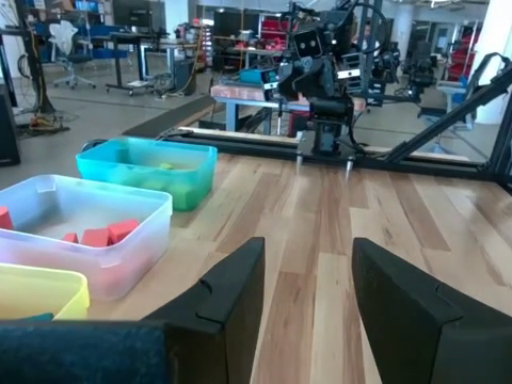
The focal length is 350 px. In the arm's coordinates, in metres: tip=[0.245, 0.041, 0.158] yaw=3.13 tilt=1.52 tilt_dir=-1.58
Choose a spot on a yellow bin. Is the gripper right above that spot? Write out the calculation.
Yellow bin: at (6, 291)
Where the gripper would land: below the picture
Error right in the picture ≈ -0.219 m
Error up in the picture ≈ 0.120 m
Picture right, in the arm's axes = (cos(yaw), sin(yaw)) = (cos(3.13), sin(3.13)) = (-1.000, 0.012)
Picture up, in the arm's axes = (-sin(yaw), cos(yaw)) = (-0.012, -1.000)
Move = error right · picture right + error up · picture up = -0.219 · (-1.000, 0.012) + 0.120 · (-0.012, -1.000) = (0.218, -0.123) m
Target = tip + move = (0.245, 0.041) + (0.218, -0.123) = (0.463, -0.082) m
Length of the move = √(0.218² + (-0.123)²) = 0.250 m
Lined up (within 0.02 m)? 0.250 ≥ 0.02, so no
